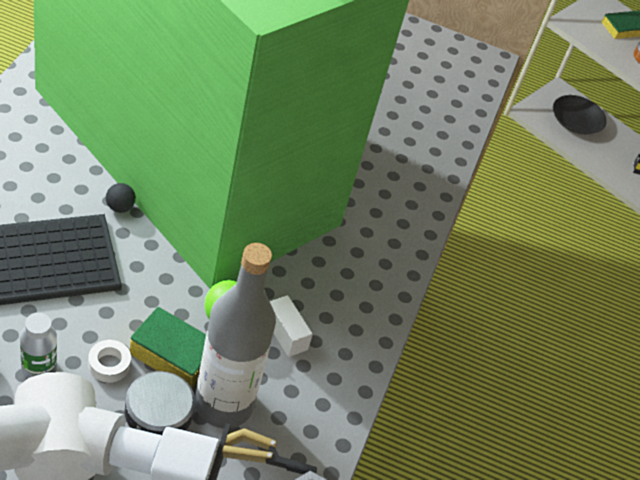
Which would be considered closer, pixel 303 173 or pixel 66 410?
pixel 66 410

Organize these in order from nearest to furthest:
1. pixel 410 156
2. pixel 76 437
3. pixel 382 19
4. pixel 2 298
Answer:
pixel 76 437
pixel 382 19
pixel 2 298
pixel 410 156

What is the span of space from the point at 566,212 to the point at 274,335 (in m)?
1.500

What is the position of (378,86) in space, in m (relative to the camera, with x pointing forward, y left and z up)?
(1.403, -0.076, 0.199)

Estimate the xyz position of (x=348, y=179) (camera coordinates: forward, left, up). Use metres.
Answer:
(1.530, -0.040, 0.086)

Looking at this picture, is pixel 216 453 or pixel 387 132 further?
pixel 387 132

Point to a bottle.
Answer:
(237, 345)

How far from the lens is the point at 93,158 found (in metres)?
1.613

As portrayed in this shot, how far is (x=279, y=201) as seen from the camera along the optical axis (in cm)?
144.0

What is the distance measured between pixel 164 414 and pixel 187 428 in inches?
1.65

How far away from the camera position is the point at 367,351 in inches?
58.14

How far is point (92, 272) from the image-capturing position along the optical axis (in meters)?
1.456

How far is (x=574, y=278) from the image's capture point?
2634 mm

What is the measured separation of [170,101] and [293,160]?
173 mm

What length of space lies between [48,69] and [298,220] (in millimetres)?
450

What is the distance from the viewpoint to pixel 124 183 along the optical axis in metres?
1.542

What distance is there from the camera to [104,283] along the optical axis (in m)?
1.452

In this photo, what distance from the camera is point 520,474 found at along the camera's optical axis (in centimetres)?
224.6
